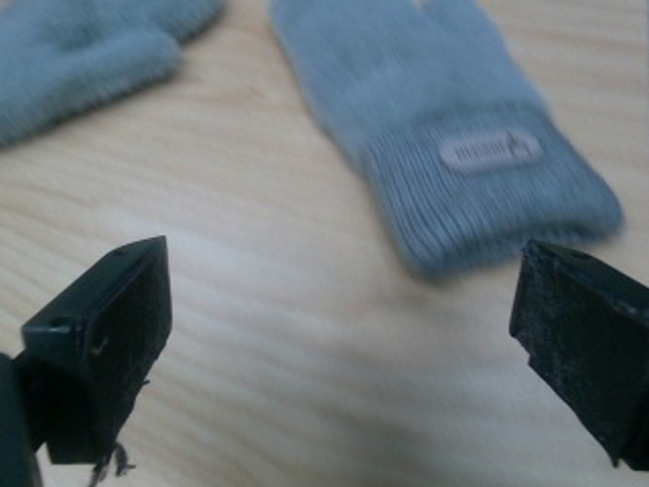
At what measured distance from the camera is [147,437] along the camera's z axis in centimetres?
14.3

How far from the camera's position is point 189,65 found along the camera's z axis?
255 millimetres

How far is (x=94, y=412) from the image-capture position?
0.065 meters

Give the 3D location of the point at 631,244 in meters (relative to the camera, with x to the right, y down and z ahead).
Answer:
(0.121, 0.000, 0.181)

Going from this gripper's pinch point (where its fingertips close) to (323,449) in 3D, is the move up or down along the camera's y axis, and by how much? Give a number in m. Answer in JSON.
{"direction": "down", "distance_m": 0.060}

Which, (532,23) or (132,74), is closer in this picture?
(132,74)

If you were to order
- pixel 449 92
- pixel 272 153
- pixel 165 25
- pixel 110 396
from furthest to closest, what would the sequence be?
1. pixel 165 25
2. pixel 272 153
3. pixel 449 92
4. pixel 110 396

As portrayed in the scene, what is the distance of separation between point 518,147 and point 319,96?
95mm

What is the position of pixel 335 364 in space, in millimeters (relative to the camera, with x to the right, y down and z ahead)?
(4, 43, 156)

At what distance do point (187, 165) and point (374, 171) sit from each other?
9.4 cm

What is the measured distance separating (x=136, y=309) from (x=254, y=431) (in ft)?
0.272

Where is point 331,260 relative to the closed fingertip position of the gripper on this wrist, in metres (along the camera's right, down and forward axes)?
(0.001, 0.001, 0.067)

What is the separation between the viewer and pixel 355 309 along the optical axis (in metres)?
0.168

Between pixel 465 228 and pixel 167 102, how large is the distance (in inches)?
6.86

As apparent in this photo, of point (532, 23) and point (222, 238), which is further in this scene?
point (532, 23)

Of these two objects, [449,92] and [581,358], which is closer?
[581,358]

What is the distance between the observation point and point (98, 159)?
0.214 meters

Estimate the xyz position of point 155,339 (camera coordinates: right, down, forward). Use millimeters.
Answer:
(-34, 20, 88)

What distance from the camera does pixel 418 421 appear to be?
14.6cm

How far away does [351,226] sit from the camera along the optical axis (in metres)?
0.189

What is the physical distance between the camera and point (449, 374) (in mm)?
154

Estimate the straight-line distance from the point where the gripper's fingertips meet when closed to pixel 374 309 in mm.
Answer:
60

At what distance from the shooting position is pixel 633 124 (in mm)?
219

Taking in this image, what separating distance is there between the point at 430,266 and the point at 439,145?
0.152 ft

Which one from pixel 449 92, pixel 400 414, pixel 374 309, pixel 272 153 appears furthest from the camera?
pixel 272 153

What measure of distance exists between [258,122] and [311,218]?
0.068 metres

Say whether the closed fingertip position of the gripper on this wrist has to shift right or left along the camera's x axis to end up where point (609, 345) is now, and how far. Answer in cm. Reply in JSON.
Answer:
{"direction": "right", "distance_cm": 4.3}
